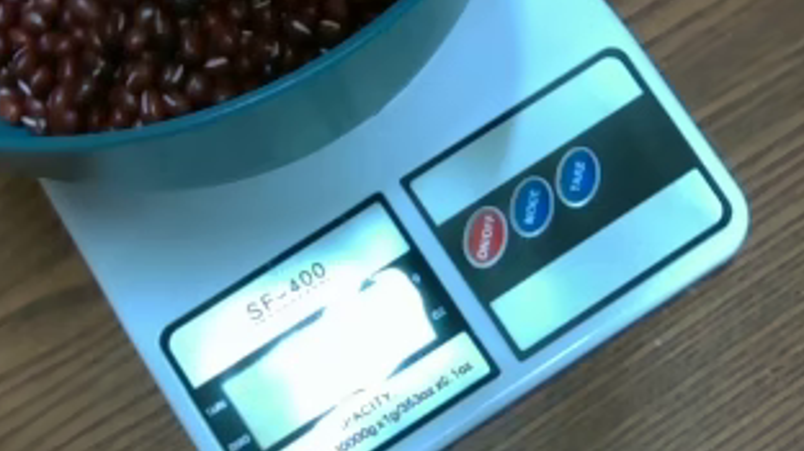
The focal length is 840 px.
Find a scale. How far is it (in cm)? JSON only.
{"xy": [356, 292], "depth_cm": 21.2}
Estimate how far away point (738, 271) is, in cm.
22.6
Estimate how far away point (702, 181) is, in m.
0.215
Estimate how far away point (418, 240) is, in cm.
21.4
